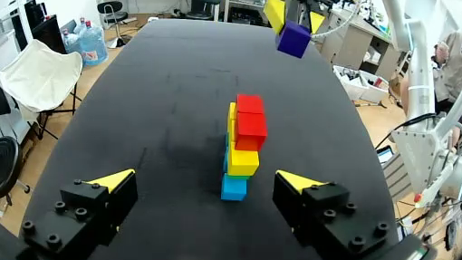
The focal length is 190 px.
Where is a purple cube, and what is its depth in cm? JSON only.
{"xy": [293, 40], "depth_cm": 17.9}
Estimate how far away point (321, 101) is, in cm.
41.4
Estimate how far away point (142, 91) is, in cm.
41.0
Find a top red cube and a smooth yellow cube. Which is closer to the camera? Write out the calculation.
Top red cube: pixel (246, 103), depth ≈ 22.3 cm
Smooth yellow cube: pixel (243, 162), depth ≈ 19.6 cm
Compare the depths: 19.6 < 22.3
Closer to the camera: smooth yellow cube
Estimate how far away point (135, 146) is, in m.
0.306
